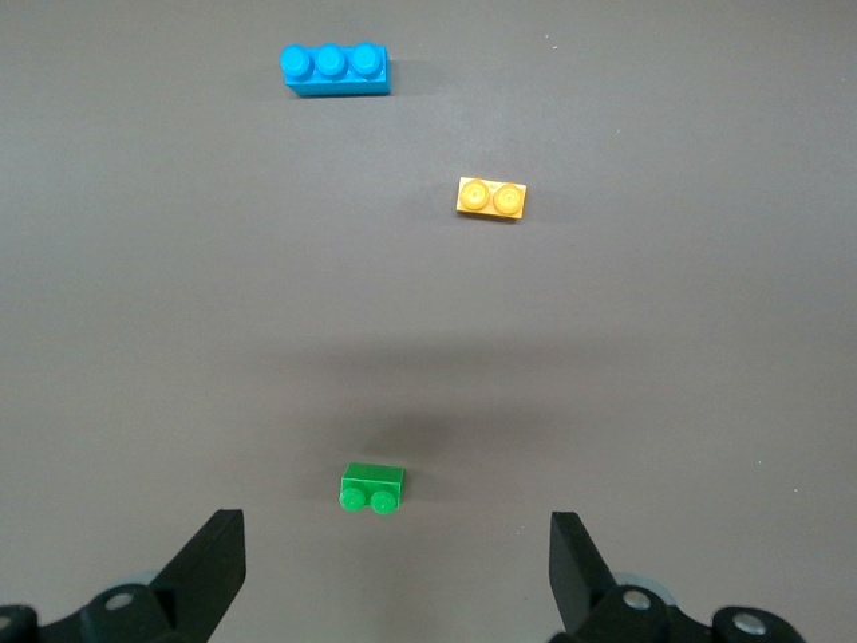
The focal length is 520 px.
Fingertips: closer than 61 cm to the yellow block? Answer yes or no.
yes

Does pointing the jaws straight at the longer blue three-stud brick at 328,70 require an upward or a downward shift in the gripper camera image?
up

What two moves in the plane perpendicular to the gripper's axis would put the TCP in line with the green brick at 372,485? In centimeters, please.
5.3 cm left; 13.8 cm down

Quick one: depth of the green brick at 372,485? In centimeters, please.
approximately 54.6 cm

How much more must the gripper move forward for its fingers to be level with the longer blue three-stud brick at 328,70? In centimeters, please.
approximately 32.2 cm

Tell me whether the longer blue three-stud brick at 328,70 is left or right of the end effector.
left

